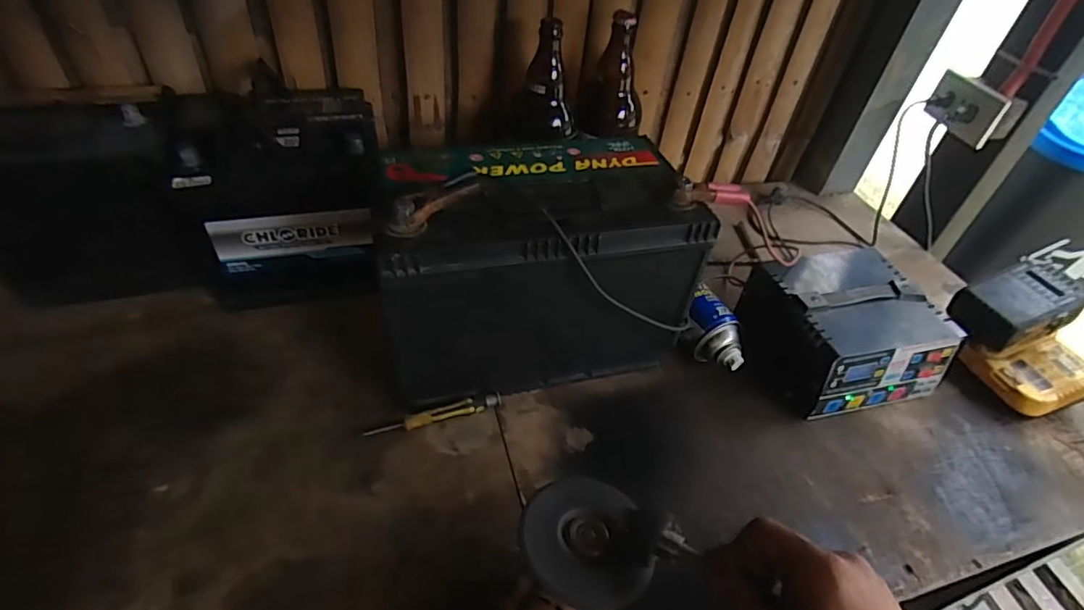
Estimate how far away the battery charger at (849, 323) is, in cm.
61.1
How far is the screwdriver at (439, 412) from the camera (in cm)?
53.5
